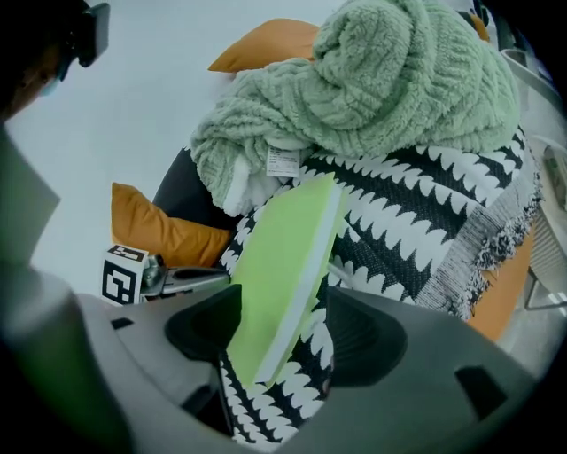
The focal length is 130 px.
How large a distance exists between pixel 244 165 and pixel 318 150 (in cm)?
15.1

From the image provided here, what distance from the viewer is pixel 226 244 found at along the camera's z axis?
1.087 ft

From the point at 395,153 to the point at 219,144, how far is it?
32.3 centimetres

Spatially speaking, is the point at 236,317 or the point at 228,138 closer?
the point at 236,317

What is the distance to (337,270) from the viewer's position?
0.470 ft

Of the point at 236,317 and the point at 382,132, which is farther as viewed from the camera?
the point at 382,132

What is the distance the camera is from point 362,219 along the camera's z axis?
0.469 ft

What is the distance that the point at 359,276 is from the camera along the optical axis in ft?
0.399

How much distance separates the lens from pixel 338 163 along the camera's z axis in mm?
201

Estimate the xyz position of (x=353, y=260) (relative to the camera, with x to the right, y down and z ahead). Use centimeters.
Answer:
(7.5, 4.3, 13.1)

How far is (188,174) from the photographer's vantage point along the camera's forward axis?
0.354m

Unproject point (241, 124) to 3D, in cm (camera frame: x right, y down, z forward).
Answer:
(-7.5, -17.2, 20.5)

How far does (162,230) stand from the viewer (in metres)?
0.234

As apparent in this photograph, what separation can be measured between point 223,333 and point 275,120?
256mm

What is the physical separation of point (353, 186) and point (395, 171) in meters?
0.058

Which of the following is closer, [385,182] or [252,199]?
[385,182]

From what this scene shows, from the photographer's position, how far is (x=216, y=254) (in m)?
0.321
